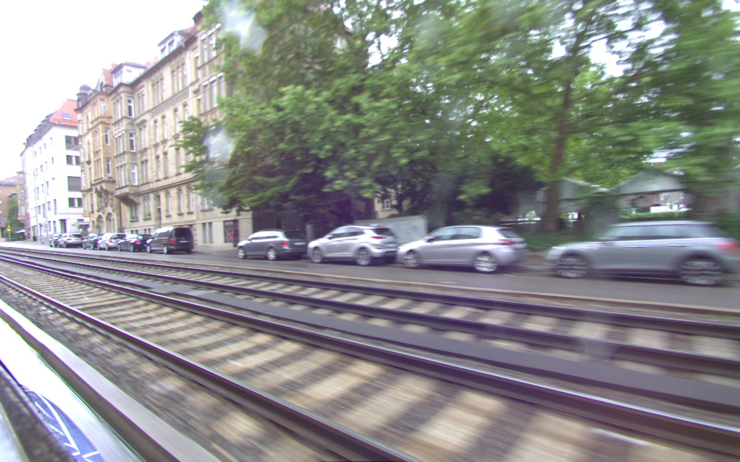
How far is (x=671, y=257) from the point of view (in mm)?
8665

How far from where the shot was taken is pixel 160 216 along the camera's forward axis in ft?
129

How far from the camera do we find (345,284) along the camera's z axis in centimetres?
888

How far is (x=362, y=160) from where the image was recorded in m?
17.2

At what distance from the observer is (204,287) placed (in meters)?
9.71

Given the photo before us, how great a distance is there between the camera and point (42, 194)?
72709mm

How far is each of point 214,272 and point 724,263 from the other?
13.5 m

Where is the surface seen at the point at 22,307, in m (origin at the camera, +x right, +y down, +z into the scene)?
(-6.50, 1.45, 7.31)

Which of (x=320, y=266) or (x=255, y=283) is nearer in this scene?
(x=255, y=283)

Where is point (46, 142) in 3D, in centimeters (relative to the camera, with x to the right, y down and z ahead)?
(-5671, -1514, 6869)

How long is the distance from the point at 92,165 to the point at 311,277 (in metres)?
55.3

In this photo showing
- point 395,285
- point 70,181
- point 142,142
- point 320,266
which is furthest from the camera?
point 70,181

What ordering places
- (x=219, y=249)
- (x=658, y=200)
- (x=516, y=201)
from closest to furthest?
(x=658, y=200) < (x=516, y=201) < (x=219, y=249)

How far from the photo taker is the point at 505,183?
59.7 feet

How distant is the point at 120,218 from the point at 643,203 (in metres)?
51.5

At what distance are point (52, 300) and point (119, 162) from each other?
4065 centimetres

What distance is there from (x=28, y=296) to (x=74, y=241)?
43696 mm

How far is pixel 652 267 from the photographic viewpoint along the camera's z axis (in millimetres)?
8951

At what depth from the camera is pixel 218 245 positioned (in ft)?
101

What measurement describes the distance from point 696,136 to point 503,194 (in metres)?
8.66

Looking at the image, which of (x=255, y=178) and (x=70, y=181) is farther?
(x=70, y=181)

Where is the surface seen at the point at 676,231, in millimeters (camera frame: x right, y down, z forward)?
(7099, 34, 8738)

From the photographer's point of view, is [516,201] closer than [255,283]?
No
